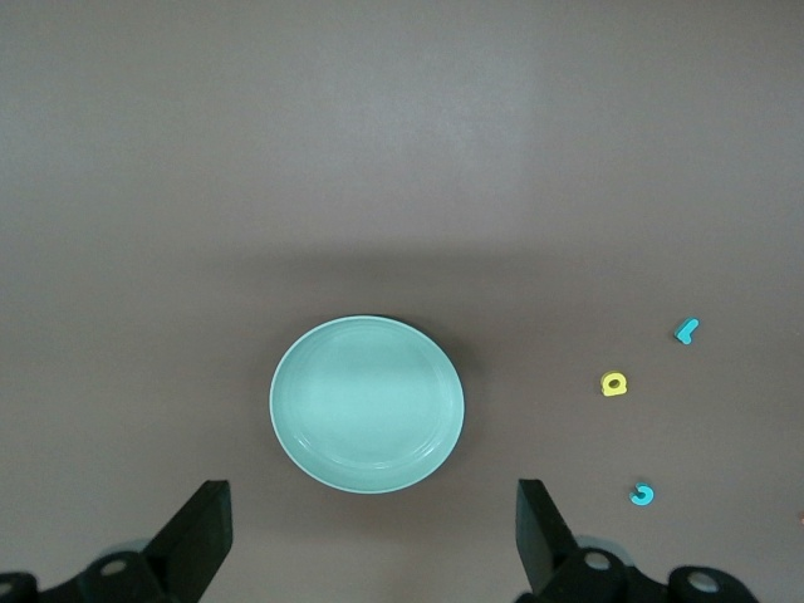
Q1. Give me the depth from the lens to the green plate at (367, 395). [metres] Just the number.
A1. 0.512

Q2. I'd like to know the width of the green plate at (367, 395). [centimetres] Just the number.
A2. 19.6

